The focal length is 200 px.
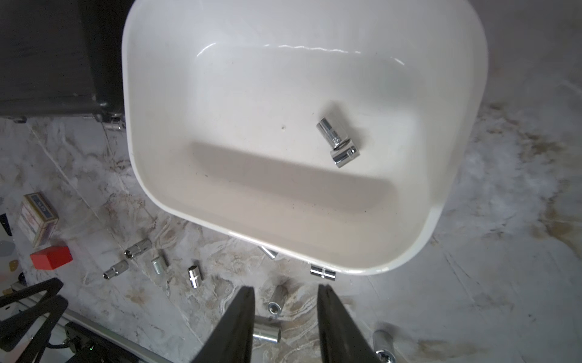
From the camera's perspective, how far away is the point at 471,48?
0.10 m

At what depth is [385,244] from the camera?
0.15 m

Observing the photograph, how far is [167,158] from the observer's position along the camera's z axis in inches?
8.25

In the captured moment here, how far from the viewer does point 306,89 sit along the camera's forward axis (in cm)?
18.4

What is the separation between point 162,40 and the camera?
0.18 meters

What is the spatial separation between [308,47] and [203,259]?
26.6 cm

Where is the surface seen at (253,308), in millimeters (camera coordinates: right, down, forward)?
(-15, 55, 94)

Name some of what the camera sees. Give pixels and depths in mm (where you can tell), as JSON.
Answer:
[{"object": "white storage box", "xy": [132, 94], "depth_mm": 172}, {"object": "red block", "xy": [51, 257], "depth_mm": 361}, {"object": "small carton", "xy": [39, 216]}]

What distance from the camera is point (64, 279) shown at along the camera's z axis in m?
0.41

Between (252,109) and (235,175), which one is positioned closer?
(252,109)

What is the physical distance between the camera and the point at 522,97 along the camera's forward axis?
144mm

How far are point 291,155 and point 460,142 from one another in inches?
5.11

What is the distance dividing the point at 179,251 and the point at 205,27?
10.15 inches

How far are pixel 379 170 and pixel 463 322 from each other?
15.5 centimetres

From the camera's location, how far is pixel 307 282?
233mm

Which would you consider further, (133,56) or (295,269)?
(295,269)

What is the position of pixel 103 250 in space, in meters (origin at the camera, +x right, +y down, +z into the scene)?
(-0.311, 0.110, 0.345)

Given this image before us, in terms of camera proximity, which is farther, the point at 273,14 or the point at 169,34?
the point at 169,34
